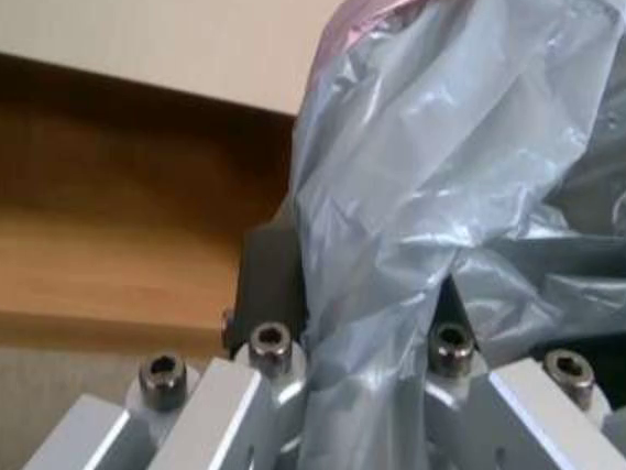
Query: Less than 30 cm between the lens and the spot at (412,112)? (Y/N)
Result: Y.
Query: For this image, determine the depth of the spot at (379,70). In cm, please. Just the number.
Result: 11.6
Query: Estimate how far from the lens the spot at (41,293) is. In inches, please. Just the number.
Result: 18.3
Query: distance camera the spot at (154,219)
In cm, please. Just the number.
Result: 55.1
